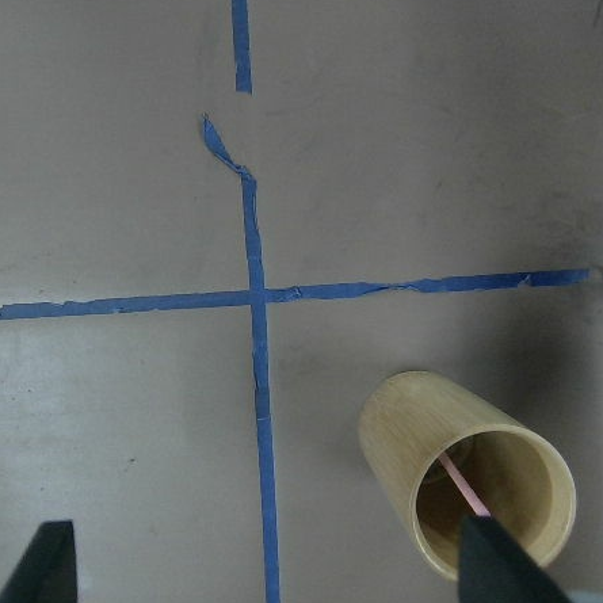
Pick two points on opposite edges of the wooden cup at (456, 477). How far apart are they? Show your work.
Real size ≈ 7.8 cm
Opposite edges: (397, 511), (535, 433)
Apparent size = √((535 - 397)² + (511 - 433)²) = 159 px
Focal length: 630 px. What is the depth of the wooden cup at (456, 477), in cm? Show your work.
Depth = focal length × real size / apparent size = 630 × 7.8 / 159 = 30.9 cm
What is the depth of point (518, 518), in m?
0.338
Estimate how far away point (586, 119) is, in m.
0.402
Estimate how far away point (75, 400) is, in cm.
43.3
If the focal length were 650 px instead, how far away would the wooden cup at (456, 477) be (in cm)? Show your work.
Depth = focal length × real size / apparent size = 650 × 7.8 / 159 = 31.9 cm
